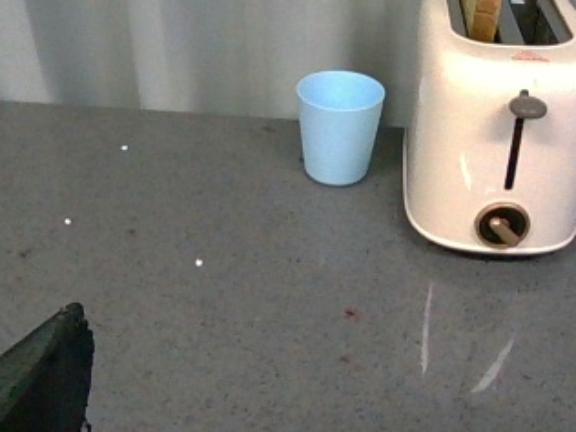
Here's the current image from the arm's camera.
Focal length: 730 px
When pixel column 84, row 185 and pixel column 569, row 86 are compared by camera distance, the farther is pixel column 84, row 185.
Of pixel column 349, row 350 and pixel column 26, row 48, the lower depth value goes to pixel column 349, row 350.
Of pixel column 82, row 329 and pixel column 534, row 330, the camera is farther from pixel column 534, row 330.
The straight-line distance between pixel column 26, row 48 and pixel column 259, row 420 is 50.0 centimetres.
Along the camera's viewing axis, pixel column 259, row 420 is 43.8 centimetres out.
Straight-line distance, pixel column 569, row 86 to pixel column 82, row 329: 44.3 centimetres.
